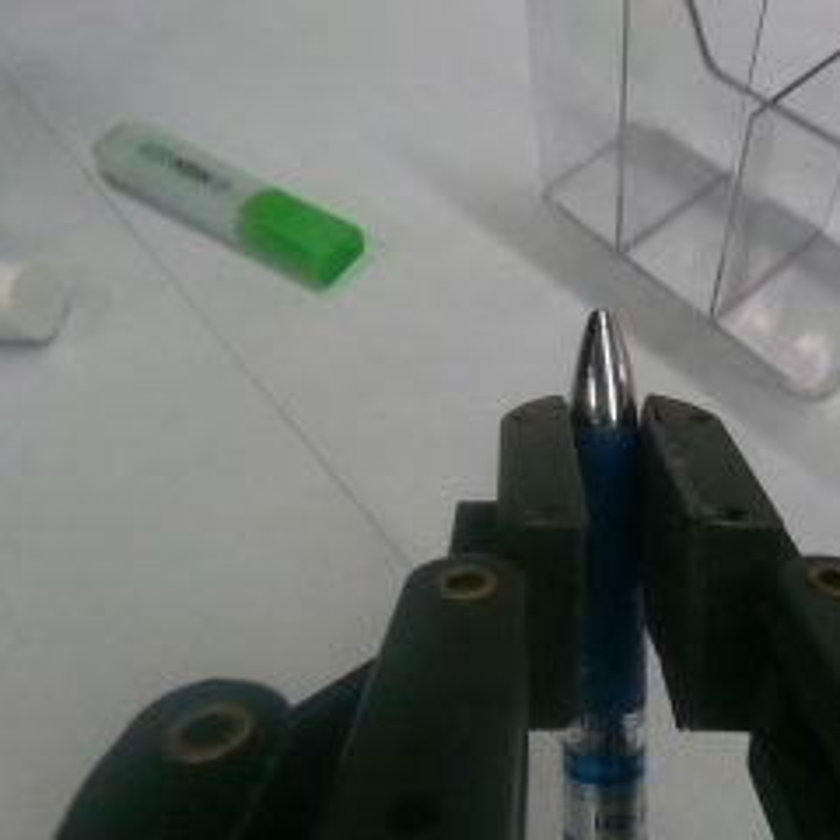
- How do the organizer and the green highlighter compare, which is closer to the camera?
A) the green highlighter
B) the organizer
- B)
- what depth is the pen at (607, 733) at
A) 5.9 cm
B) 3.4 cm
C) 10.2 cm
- C)
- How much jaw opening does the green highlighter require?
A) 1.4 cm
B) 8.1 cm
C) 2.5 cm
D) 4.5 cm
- C)
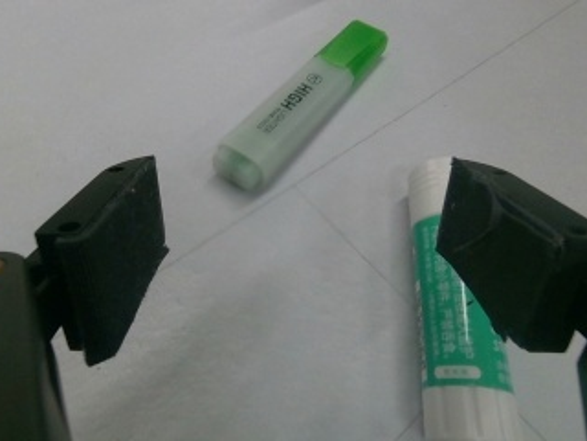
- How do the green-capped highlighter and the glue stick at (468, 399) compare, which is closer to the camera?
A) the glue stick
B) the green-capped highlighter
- A)
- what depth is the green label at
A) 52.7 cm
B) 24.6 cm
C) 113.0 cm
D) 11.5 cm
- D)
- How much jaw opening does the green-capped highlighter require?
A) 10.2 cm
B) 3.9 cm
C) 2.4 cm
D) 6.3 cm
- C)
